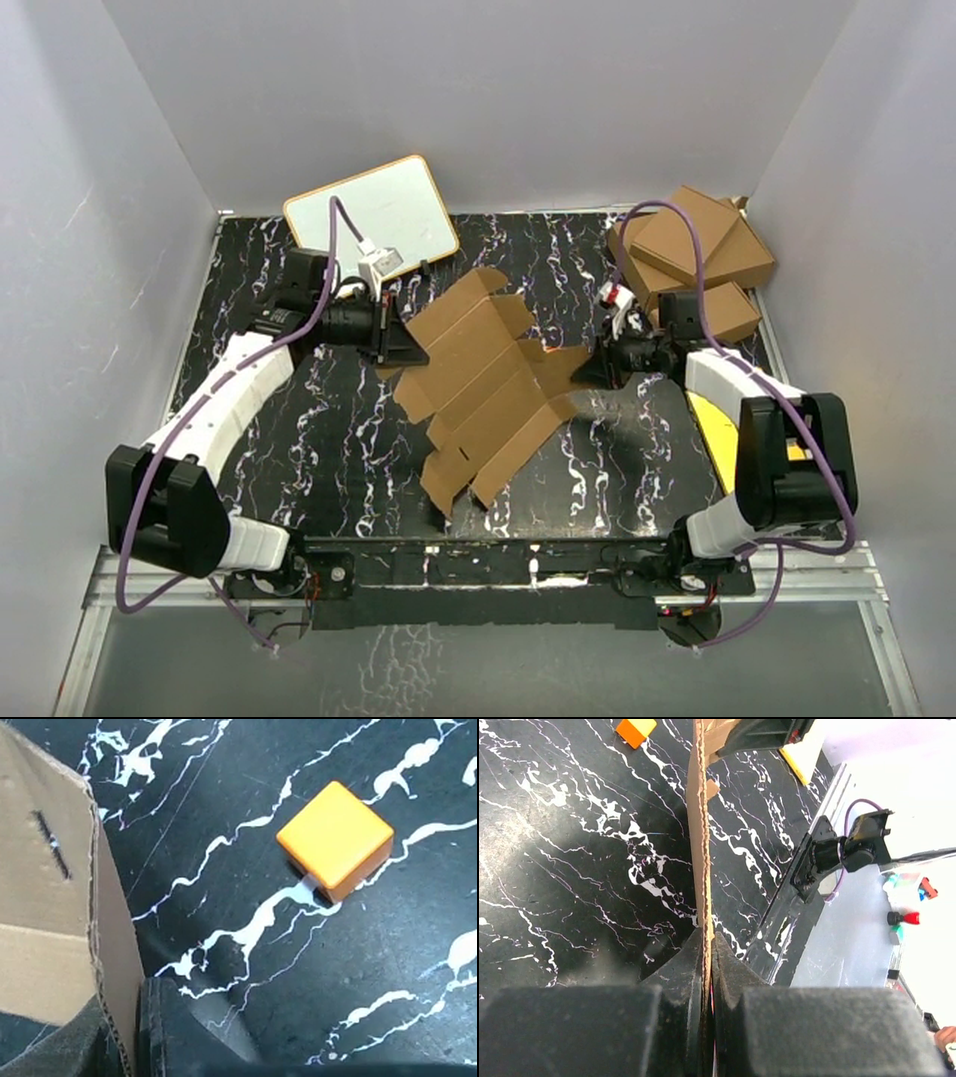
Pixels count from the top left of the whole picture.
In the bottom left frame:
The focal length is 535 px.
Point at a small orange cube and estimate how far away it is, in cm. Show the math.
Location: (336, 839)
Edges: (304, 873), (371, 809)
Size in pixels = √((371 − 304)² + (873 − 809)²) = 93 px
Real size ≈ 3.0 cm
Depth = focal length × real size ÷ size in pixels = 535 × 3.0 ÷ 93 = 17.3 cm
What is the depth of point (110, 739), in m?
0.257
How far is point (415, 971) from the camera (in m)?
0.194
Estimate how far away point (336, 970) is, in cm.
20.4
